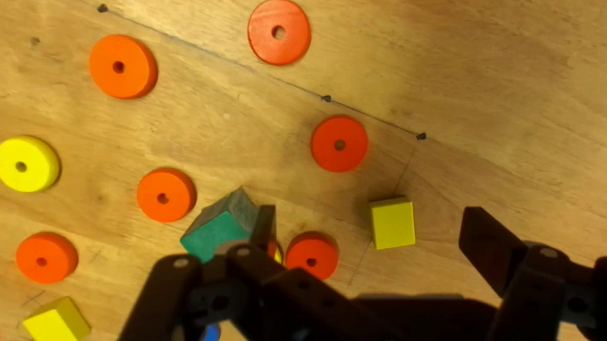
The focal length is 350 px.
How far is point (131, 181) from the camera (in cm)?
24.1
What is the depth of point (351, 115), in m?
0.23
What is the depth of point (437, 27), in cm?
20.9
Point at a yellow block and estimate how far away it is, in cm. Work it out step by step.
Pixel: (393, 223)
Edge pixels: (390, 198), (396, 247)
Size in pixels = sqrt((396 - 390)^2 + (247 - 198)^2) = 49 px
Real size: about 3.4 cm
Distance from the camera = focal length * real size / size in pixels = 350 * 3.4 / 49 = 24.3 cm
